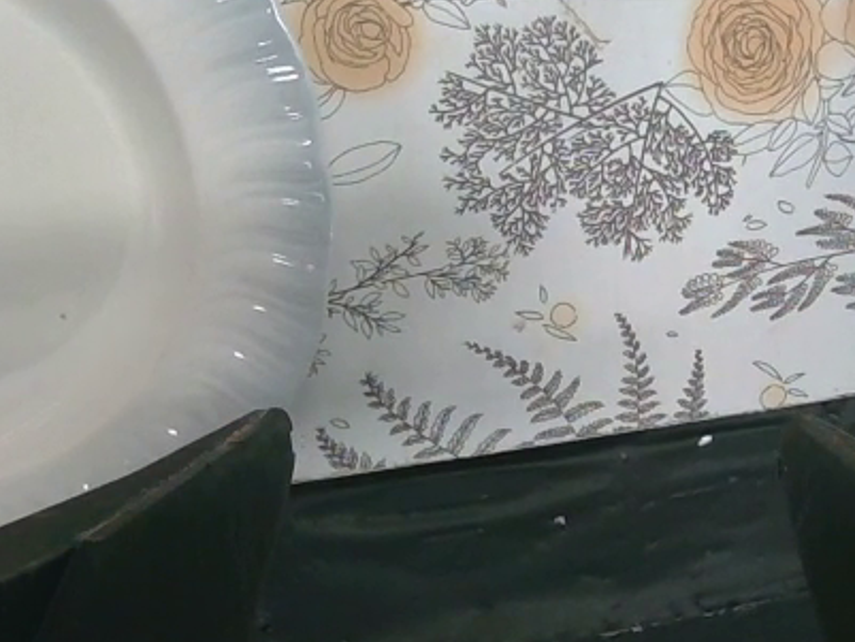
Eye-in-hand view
Question: How far is the plain white plate located at (47, 178) in front of your fingers, counting only the gripper's forward direction (centimeters)? Answer in JSON.
Answer: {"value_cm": 6.4}

Question: Which way is the plain white plate located at (47, 178) from the fingertips, left or right, and how far (centimeters)? Answer in JSON. Positive means left.
Answer: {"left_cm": 11.0}

